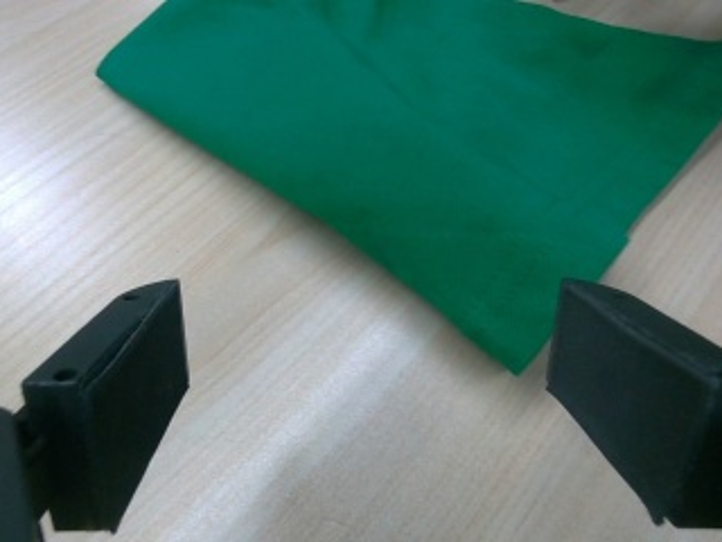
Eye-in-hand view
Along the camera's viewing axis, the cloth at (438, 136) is 201 mm out.
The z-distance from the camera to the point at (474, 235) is 176 mm.
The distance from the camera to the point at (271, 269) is 175 mm.
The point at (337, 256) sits 177 mm from the camera.
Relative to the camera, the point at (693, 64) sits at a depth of 212 mm.
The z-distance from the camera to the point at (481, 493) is 134 mm.
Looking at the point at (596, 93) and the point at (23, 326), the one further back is the point at (596, 93).
